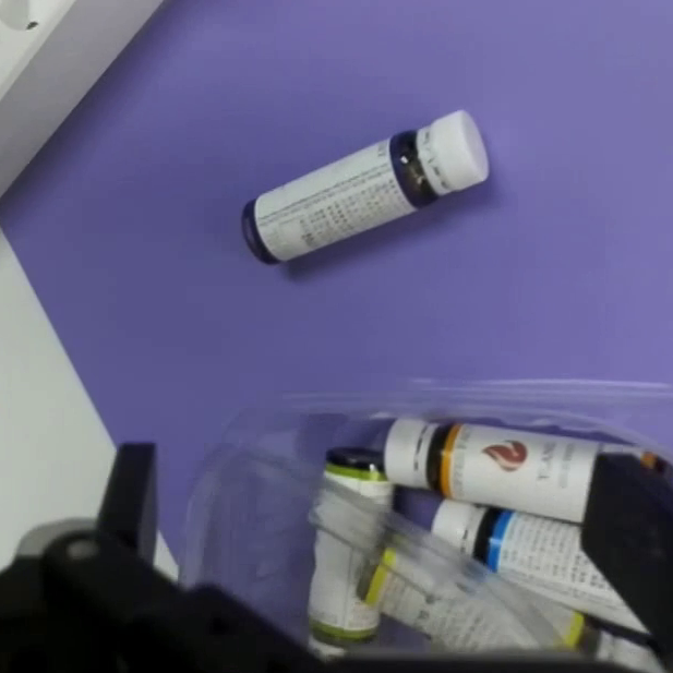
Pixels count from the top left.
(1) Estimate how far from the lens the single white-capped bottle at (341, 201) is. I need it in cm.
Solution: 25.2
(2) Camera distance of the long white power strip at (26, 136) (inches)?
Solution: 13.4
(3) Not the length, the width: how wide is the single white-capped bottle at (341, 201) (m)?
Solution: 0.024
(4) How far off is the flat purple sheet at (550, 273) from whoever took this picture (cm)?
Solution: 24.3
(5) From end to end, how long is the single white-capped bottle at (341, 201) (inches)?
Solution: 3.2
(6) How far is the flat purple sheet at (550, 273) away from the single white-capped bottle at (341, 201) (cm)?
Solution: 6.7
